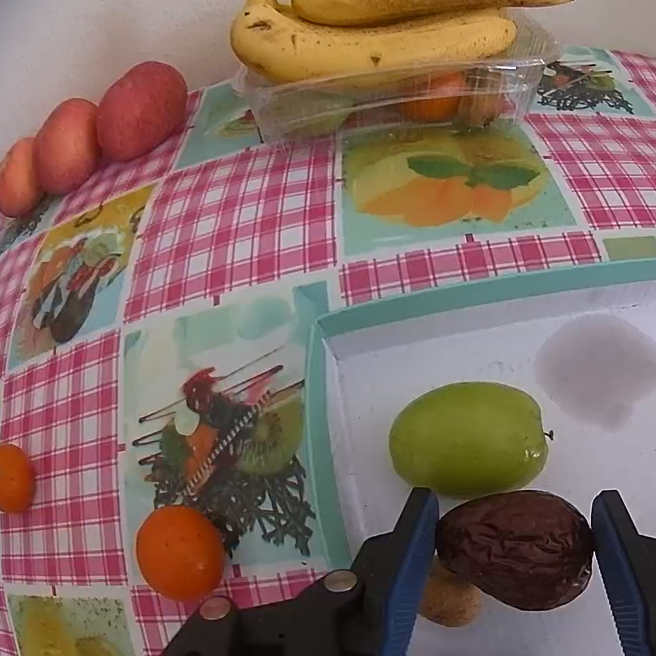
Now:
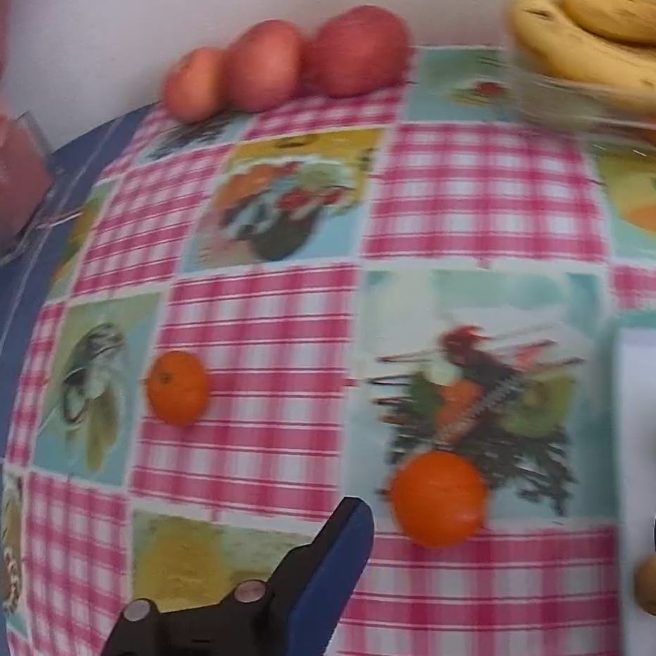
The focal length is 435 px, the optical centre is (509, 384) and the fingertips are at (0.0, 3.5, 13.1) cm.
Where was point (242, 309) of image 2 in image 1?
[47, 395]
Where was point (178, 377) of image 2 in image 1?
[3, 469]
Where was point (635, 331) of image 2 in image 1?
[343, 334]
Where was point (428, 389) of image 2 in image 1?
[177, 442]
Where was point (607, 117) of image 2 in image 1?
[350, 107]
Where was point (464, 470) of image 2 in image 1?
[189, 521]
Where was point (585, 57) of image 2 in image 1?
[302, 54]
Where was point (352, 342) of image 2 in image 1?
[118, 408]
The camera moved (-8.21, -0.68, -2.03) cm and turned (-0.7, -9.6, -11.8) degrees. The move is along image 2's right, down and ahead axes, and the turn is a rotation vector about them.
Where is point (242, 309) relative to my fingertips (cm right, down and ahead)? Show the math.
In image 1: (47, 395)
Lens distortion: too large to triangulate
Estimated depth ≈ 19.1 cm
Right of the camera ≈ -13.8 cm
Down from the camera ≈ -3.8 cm
Offset = (right, down, depth) − fingertips = (-13.8, -3.8, 19.1) − (0.0, 3.5, 13.1) = (-13.8, -7.3, 6.0) cm
Between the fingers? no
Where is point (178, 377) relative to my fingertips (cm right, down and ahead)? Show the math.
In image 1: (3, 469)
Lens distortion: too large to triangulate
Estimated depth ≈ 15.2 cm
Right of the camera ≈ -14.7 cm
Down from the camera ≈ -0.3 cm
Offset = (right, down, depth) − fingertips = (-14.7, -0.3, 15.2) − (0.0, 3.5, 13.1) = (-14.7, -3.8, 2.1) cm
Between the fingers? no
